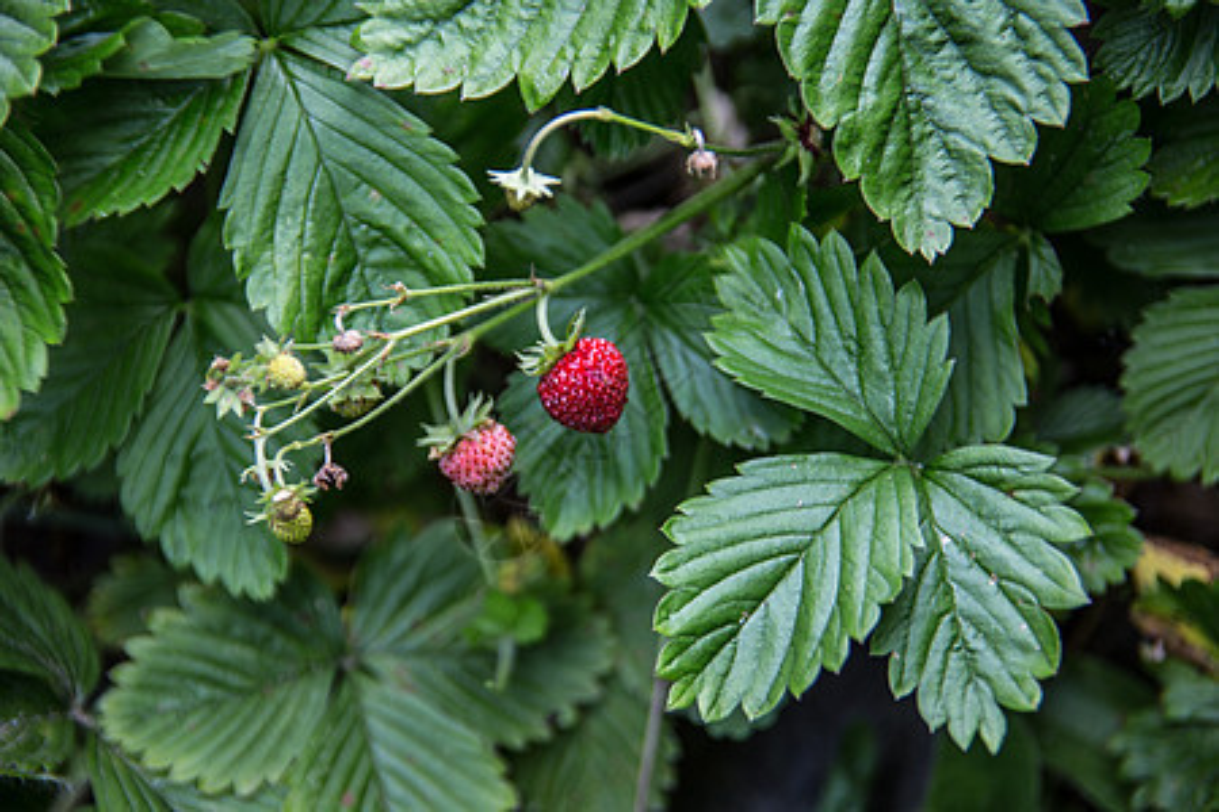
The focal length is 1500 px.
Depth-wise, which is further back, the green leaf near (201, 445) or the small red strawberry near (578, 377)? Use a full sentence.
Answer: Measured from the camera, the farther of the green leaf near (201, 445) and the small red strawberry near (578, 377) is the green leaf.
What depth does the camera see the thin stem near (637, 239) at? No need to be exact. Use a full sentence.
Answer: Relative to the camera, the thin stem near (637, 239) sits at a depth of 9 inches.
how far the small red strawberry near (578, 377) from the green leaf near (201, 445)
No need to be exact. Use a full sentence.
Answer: The real-world distance between the small red strawberry near (578, 377) and the green leaf near (201, 445) is approximately 3 inches.
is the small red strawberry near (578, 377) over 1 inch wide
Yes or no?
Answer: No
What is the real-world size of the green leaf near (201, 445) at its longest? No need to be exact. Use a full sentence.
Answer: The estimate for the length of the green leaf near (201, 445) is 2 inches.
